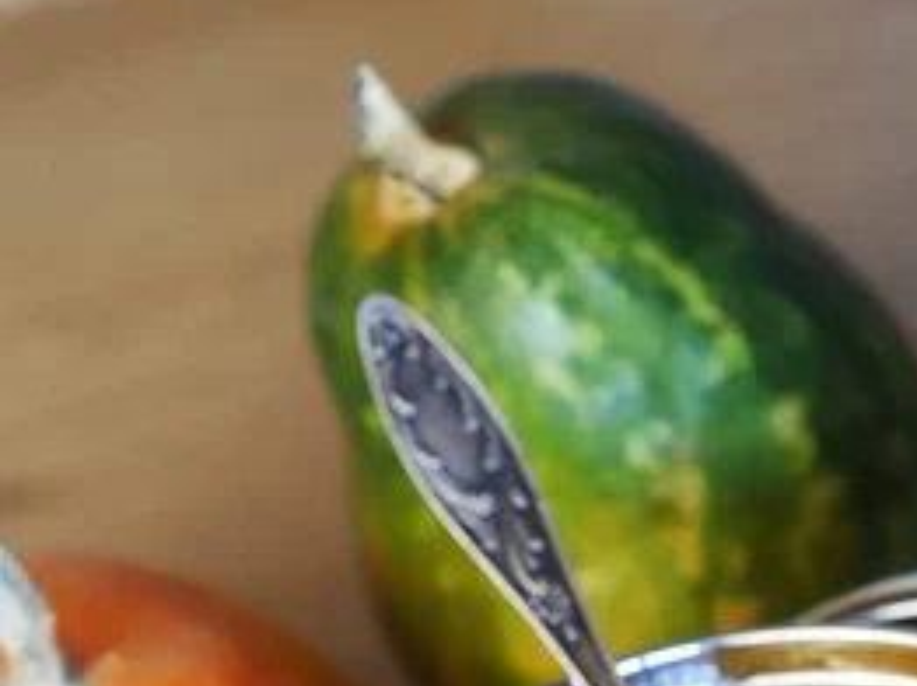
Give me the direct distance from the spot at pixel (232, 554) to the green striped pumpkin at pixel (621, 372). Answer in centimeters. 22.1 cm.
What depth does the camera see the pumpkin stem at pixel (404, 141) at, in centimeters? 92.9 cm.
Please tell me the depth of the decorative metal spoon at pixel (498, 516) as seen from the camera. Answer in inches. 32.4 in.
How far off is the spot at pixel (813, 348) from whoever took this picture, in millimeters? 930 mm.
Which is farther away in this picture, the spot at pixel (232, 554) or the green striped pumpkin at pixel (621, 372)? The spot at pixel (232, 554).
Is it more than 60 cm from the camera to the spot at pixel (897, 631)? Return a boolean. True
